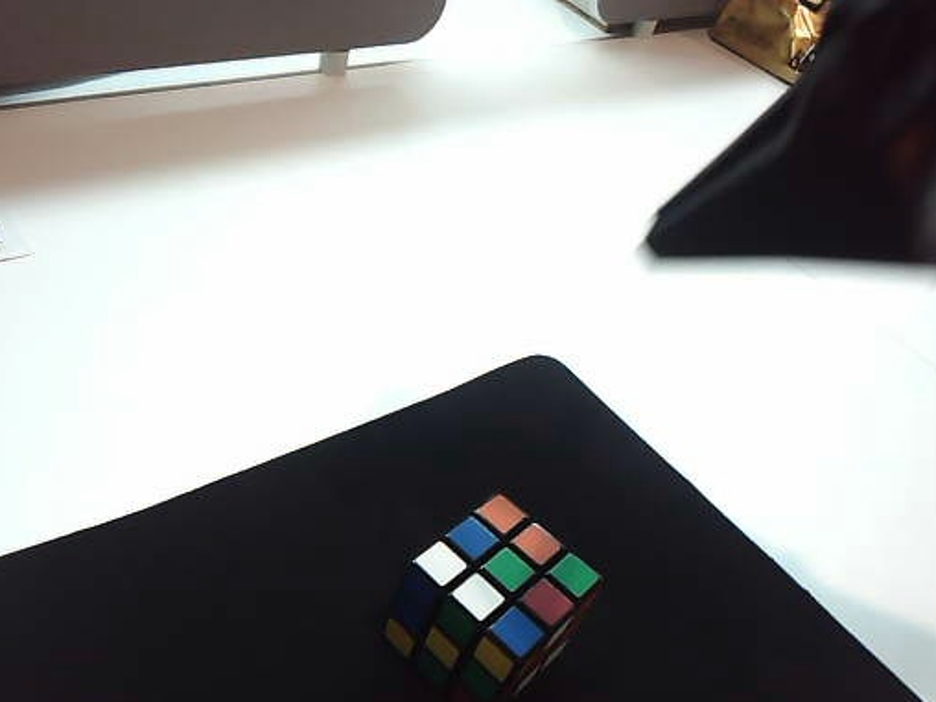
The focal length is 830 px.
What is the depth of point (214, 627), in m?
0.344
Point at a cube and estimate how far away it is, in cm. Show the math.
Pixel: (491, 603)
Opposite edges: (422, 674), (553, 535)
Span in pixels = √((553 − 422)² + (674 − 535)²) = 191 px
Real span ≈ 7.8 cm
Depth = focal length × real span ÷ span in pixels = 830 × 7.8 ÷ 191 = 33.9 cm
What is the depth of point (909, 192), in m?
0.205
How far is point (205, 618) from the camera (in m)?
0.345
